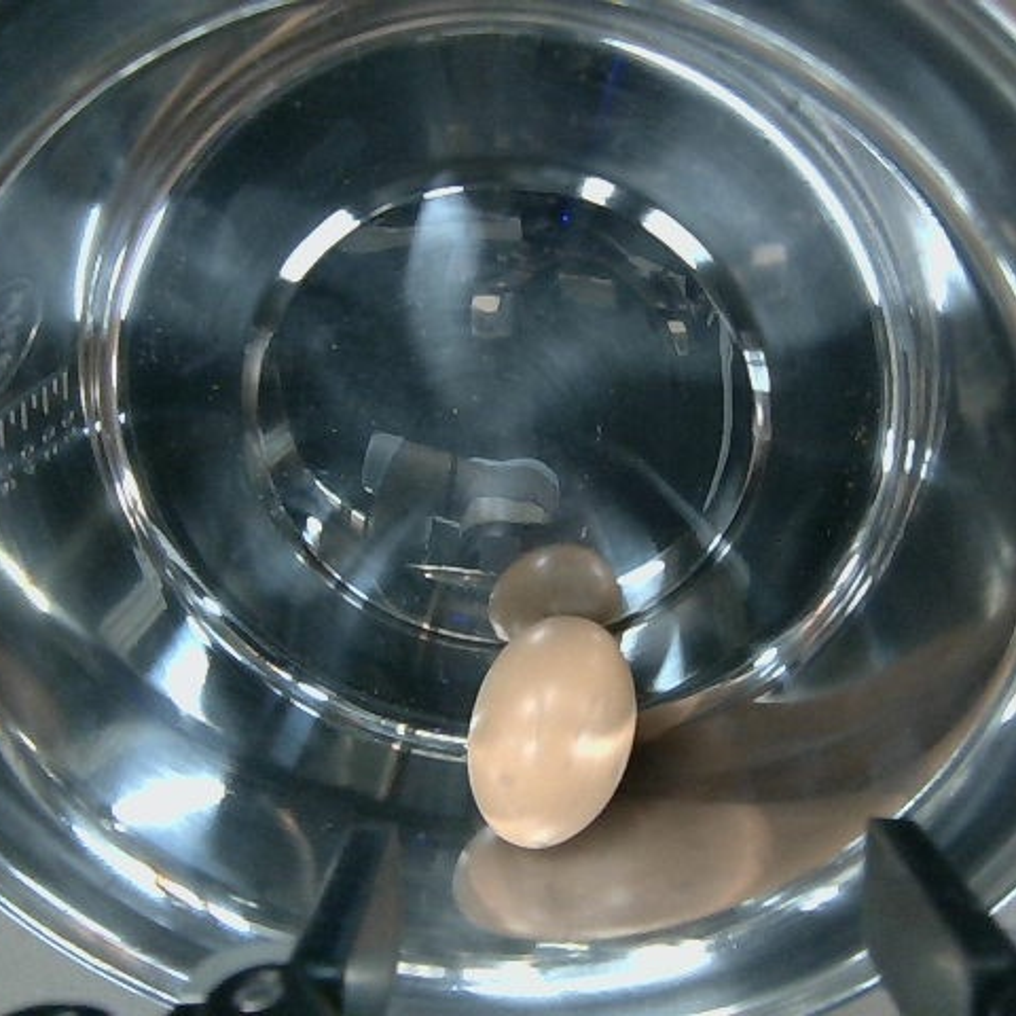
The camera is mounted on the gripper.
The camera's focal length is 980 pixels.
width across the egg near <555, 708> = 4.1 cm
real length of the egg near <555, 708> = 6.0 cm
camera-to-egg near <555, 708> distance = 24.7 cm
